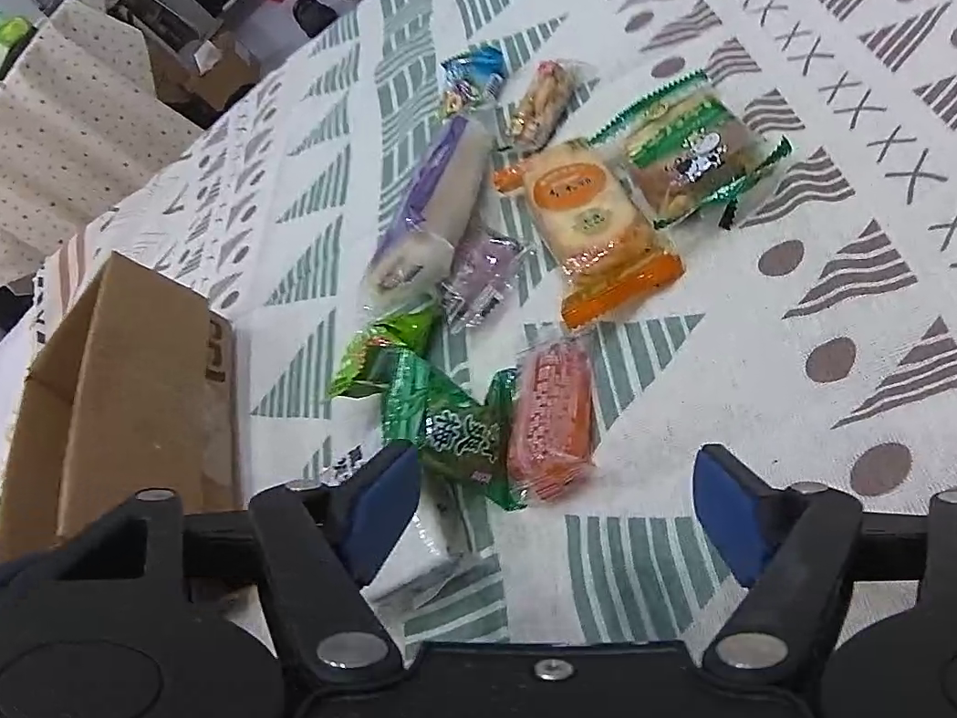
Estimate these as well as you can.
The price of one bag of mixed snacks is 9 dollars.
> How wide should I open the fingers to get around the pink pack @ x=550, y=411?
3.0 centimeters
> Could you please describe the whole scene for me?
A number of small wrapped items, which look like snacks and sweets, lie on a pale cloth patterned with triangles, dots and crosses. An open cardboard box stands on the left, and a black gripper with blue pads reaches in from the bottom. Some clutter is visible in the background at the upper left.
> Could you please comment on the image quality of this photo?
The photo is fairly soft and a little grainy, so fine print is hard to read.
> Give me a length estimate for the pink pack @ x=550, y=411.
5.9 centimeters
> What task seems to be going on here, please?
The gripper seems to be set up to pick up the small wrapped items, perhaps to put them in the box.
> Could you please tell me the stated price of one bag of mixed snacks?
9 dollars
